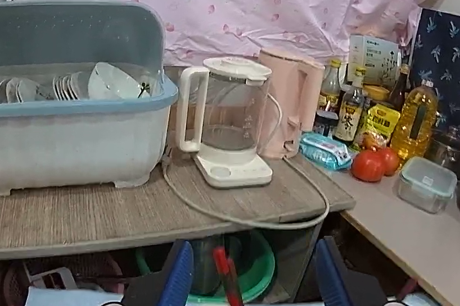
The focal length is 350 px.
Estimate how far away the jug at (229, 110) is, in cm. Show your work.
True size: about 25.6 cm
Opposite edges: (225, 187), (232, 56)
Apparent size = sqrt((232 - 225)^2 + (187 - 56)^2) = 131 px
Depth = focal length * true size / apparent size = 350 * 25.6 / 131 = 68.4 cm
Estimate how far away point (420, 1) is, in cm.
107.6
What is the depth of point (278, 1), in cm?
84.8
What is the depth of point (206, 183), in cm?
67.0
